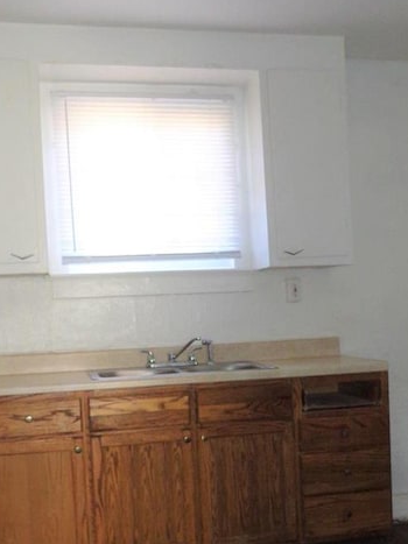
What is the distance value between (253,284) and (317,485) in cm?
106

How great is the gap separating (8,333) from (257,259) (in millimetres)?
1226

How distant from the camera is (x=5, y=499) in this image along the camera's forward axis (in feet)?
9.18

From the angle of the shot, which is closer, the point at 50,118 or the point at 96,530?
the point at 96,530

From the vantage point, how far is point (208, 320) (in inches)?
142

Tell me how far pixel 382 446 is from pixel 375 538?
0.45 meters

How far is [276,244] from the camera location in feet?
11.1

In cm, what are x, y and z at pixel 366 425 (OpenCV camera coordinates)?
(72, 68, 314)

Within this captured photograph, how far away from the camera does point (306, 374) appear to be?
309 cm

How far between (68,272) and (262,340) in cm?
101

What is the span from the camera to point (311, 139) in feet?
11.4

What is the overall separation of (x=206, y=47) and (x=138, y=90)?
390 millimetres

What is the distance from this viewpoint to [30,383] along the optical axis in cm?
296

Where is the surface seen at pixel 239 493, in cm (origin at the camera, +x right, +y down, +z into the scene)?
(15, 93, 299)

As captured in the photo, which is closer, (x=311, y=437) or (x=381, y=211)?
(x=311, y=437)

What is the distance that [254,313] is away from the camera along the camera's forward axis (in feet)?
12.0

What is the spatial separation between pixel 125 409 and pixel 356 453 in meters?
1.04

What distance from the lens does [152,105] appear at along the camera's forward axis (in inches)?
142

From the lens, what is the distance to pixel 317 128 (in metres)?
3.47

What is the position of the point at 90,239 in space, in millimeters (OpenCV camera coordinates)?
(-539, -150, 3514)
